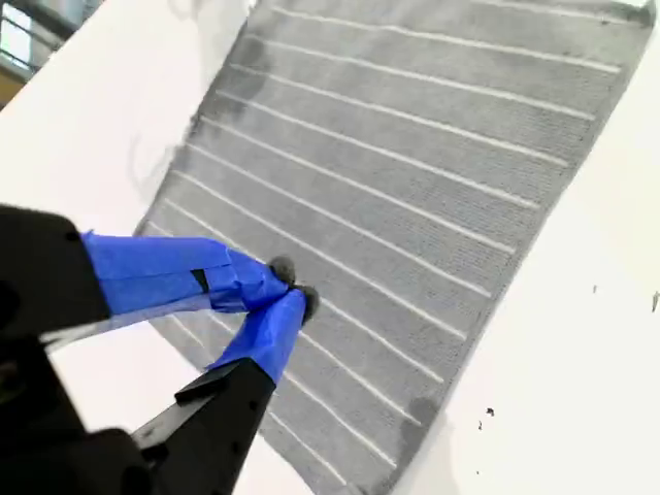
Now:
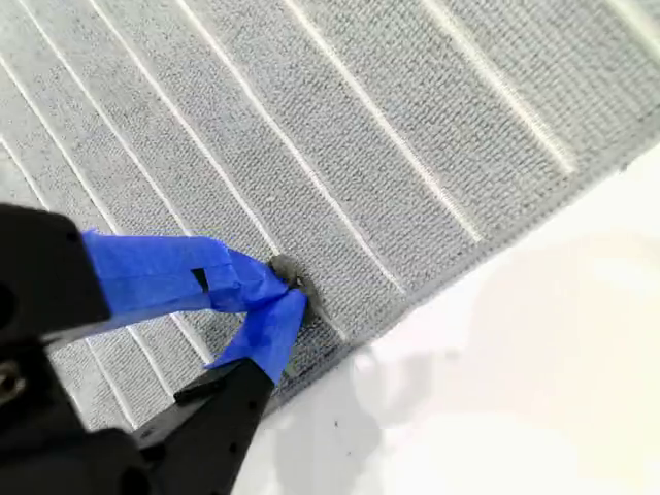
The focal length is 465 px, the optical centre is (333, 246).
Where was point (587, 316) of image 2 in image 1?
[643, 421]
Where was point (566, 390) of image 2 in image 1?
[633, 473]
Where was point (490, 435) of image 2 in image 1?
out of view
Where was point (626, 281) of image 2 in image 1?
out of view
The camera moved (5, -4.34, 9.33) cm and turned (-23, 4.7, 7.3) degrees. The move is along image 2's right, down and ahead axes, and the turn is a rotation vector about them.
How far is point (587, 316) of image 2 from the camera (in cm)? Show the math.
In image 1: (643, 421)
Lens distortion: small
With the camera's turn undone = (643, 421) rotated by (23, -4.7, -7.3) degrees = (584, 190)
Disparity in y = 190 − 316 = -126 px
Pixels from centre = 190 − 246 = -56 px
Depth = (focal length × move down − pixels from centre × move ahead) / disparity = (465 × (-4.34) − (-56) × 9.33) / (-126) = (-2018.1 − (-522.48)) / (-126) = -1495.62 / (-126) = 11.9 cm
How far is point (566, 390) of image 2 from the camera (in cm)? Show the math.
In image 1: (633, 473)
Lens distortion: small
With the camera's turn undone = (633, 473) rotated by (23, -4.7, -7.3) degrees = (571, 234)
Disparity in y = 234 − 390 = -156 px
Pixels from centre = 234 − 246 = -12 px
Depth = (focal length × move down − pixels from centre × move ahead) / disparity = (465 × (-4.34) − (-12) × 9.33) / (-156) = (-2018.1 − (-111.96)) / (-156) = -1906.14 / (-156) = 12.2 cm
